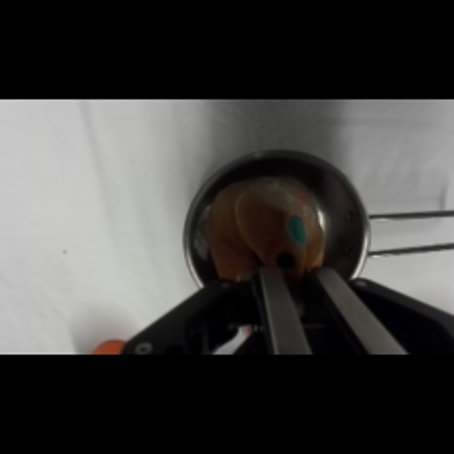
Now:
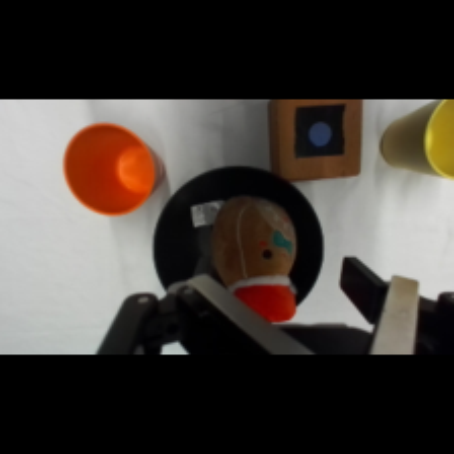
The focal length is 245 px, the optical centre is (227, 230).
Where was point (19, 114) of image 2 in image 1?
out of view
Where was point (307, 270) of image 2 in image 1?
out of view
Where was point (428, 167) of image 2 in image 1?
out of view
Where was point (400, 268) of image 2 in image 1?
out of view
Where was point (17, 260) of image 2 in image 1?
out of view
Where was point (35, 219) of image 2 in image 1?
out of view
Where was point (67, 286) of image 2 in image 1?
out of view
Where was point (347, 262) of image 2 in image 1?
on the gripper
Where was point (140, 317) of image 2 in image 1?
on the gripper
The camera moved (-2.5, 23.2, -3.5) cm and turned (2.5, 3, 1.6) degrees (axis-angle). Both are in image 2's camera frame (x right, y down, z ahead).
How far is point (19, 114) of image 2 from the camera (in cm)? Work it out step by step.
In image 1: out of view, so can't triangulate
Depth ~ 27.6 cm
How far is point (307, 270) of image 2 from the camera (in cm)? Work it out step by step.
In image 1: out of view, so can't triangulate
Depth ~ 26.4 cm
